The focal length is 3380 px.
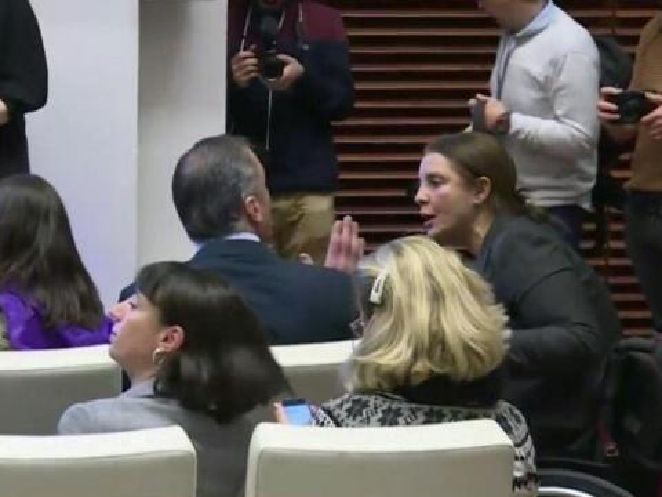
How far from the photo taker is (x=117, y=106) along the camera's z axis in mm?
11322

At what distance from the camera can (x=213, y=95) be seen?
11.7 m

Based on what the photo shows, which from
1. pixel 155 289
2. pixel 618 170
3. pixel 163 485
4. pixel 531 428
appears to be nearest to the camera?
pixel 163 485

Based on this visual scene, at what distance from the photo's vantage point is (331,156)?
38.0 ft

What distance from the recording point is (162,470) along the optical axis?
511 cm

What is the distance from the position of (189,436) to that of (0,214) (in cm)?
208

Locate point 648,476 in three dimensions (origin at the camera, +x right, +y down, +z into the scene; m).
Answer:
(0.72, 0.52, 7.64)

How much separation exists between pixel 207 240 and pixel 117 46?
3441mm

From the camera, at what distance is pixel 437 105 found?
14.9 metres

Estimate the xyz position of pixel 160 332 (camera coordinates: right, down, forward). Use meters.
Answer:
(-0.31, 0.15, 6.10)

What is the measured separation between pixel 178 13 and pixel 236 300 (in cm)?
571

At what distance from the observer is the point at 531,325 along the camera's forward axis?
7.50 m

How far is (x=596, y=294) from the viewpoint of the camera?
7.75 meters

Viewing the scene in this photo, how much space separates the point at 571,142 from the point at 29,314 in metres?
2.69

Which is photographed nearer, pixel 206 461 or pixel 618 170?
pixel 206 461

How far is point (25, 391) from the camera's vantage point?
6713mm

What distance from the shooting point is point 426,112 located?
14903mm

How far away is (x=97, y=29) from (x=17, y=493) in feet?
20.6

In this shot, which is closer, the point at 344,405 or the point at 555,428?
the point at 344,405

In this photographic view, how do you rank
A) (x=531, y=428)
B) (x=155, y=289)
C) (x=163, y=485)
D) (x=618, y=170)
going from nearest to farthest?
1. (x=163, y=485)
2. (x=155, y=289)
3. (x=531, y=428)
4. (x=618, y=170)

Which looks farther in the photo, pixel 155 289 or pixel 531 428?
pixel 531 428

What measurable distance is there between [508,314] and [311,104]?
3808 millimetres

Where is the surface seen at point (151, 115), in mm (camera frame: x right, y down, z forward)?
(-625, -462, 11737)
